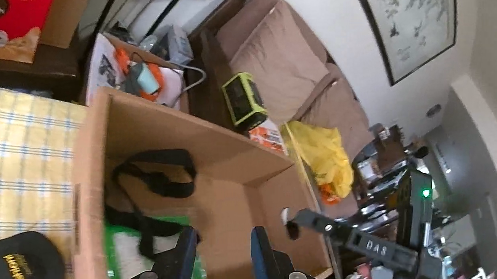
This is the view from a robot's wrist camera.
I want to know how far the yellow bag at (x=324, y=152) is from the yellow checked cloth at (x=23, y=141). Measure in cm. 116.1cm
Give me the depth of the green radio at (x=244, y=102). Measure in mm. 600mm
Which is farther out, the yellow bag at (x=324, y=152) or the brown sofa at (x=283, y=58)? The yellow bag
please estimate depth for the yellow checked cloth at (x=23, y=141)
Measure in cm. 21.2cm
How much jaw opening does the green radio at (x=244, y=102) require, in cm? 9.5cm
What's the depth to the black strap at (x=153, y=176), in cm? 32.4cm
